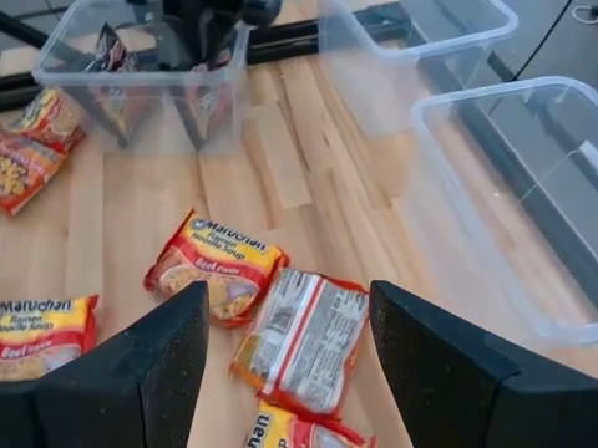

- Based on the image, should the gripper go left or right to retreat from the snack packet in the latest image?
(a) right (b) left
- (a) right
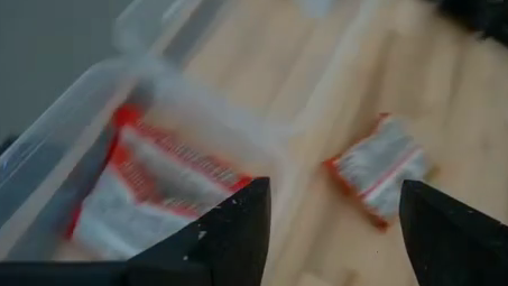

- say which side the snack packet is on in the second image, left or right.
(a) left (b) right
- (b) right
